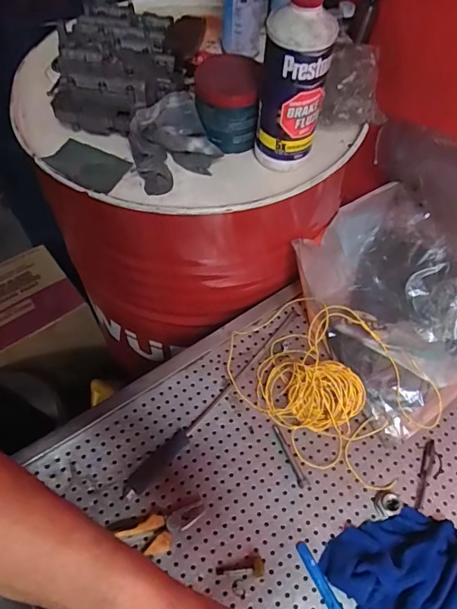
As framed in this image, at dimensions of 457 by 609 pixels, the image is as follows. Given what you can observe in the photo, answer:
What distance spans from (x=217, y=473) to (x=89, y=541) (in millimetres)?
429

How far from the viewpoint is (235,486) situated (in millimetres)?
668

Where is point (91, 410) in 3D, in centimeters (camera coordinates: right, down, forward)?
(-20.9, 16.3, 70.6)

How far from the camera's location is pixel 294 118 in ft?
2.06

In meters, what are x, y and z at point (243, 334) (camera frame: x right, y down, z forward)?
(0.026, 0.052, 0.791)

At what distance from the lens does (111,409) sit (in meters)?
0.71

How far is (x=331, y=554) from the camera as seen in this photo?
24.19 inches

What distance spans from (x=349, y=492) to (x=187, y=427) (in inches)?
10.17

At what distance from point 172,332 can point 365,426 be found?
401 millimetres

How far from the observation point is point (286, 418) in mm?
718

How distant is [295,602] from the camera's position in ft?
1.92

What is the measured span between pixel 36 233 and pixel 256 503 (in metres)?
1.56

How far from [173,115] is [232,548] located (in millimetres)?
626

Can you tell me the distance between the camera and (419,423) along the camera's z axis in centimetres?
71.9

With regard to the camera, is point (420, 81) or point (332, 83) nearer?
point (332, 83)

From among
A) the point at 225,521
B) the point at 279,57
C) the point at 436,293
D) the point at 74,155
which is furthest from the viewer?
the point at 436,293

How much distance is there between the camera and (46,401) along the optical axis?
1222mm

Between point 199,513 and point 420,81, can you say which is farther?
point 420,81

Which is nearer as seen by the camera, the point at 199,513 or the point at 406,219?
the point at 199,513

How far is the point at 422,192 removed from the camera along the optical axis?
911 millimetres

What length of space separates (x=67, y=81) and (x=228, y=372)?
1.655 ft

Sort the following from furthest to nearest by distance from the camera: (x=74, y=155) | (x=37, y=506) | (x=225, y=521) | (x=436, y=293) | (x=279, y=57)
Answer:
(x=436, y=293), (x=74, y=155), (x=225, y=521), (x=279, y=57), (x=37, y=506)

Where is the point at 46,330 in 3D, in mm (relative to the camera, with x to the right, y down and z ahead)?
(-449, 64, 1154)
